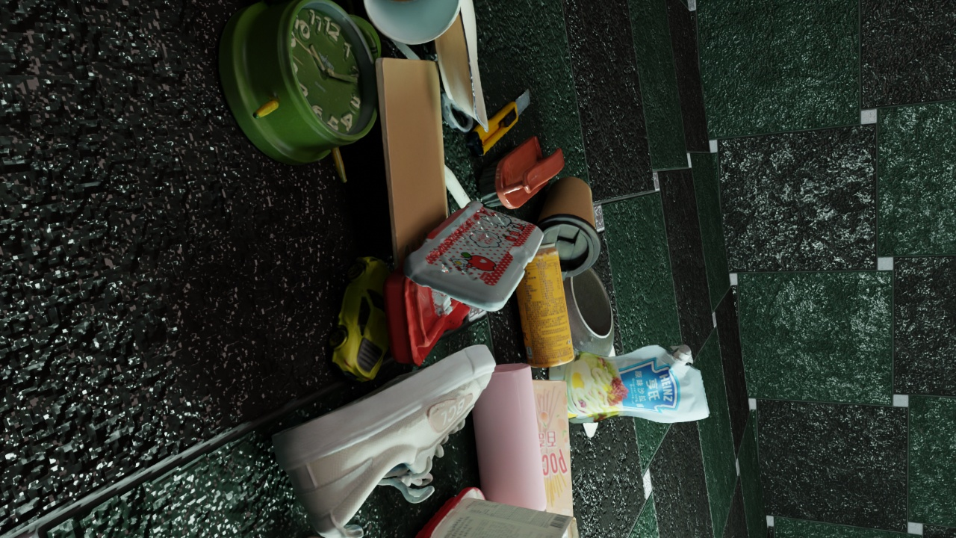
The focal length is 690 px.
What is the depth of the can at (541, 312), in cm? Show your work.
Edges: (539, 247), (558, 365)
Actual size parallel to the image plane ≈ 14.6 cm
Size in pixels = √((558 − 539)² + (365 − 247)²) = 120 px
Depth = focal length × actual size ÷ size in pixels = 690 × 14.6 ÷ 120 = 84.0 cm
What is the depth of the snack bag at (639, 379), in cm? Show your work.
Edges: (549, 377), (702, 377)
Actual size parallel to the image plane ≈ 19.5 cm
Size in pixels = 702 − 549 = 153 px
Depth = focal length × actual size ÷ size in pixels = 690 × 19.5 ÷ 153 = 87.9 cm
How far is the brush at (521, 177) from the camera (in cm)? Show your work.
Edges: (483, 203), (560, 148)
Actual size parallel to the image plane ≈ 11.1 cm
Size in pixels = √((560 − 483)² + (203 − 148)²) = 95 px
Depth = focal length × actual size ÷ size in pixels = 690 × 11.1 ÷ 95 = 80.6 cm
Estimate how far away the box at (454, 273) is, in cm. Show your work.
Edges: (533, 224), (396, 360)
Actual size parallel to the image plane ≈ 16.3 cm
Size in pixels = √((533 − 396)² + (360 − 224)²) = 193 px
Depth = focal length × actual size ÷ size in pixels = 690 × 16.3 ÷ 193 = 58.3 cm
